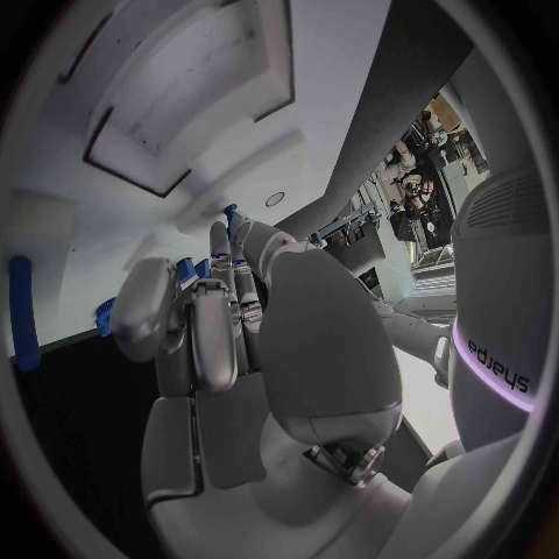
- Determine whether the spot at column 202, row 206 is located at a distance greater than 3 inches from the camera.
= Yes
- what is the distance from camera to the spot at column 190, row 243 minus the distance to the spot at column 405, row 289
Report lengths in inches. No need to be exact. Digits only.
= -102
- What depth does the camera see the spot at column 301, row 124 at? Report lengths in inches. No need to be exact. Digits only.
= 3
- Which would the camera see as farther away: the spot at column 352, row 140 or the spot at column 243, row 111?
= spot at column 352, row 140
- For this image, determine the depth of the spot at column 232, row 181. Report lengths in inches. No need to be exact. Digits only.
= 4
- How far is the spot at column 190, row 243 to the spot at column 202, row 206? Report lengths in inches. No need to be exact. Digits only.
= 2
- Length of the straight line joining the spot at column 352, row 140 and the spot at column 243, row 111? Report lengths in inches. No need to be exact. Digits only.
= 6
